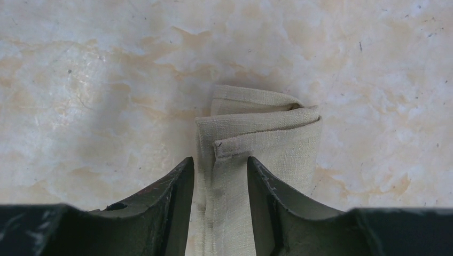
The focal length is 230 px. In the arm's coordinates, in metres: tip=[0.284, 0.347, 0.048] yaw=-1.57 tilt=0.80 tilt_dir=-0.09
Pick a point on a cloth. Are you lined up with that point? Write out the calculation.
Cloth: at (260, 125)
Going straight down, the gripper lands at: (220, 161)
Offset right in the image ≈ 0.024 m
Offset up in the image ≈ 0.023 m
Image right, in the arm's axes = (cos(yaw), sin(yaw)) = (cos(-1.57), sin(-1.57)) = (0.001, -1.000)
Image up, in the arm's axes = (-sin(yaw), cos(yaw)) = (1.000, 0.001)
Move = offset right * image right + offset up * image up = 0.024 * (0.001, -1.000) + 0.023 * (1.000, 0.001) = (0.023, -0.024) m
Target = tip + move = (0.284, 0.347) + (0.023, -0.024) = (0.307, 0.323) m
Length of the move = sqrt(0.023^2 + (-0.024)^2) = 0.033 m
Lined up (within 0.02 m)? 0.033 >= 0.02, so no
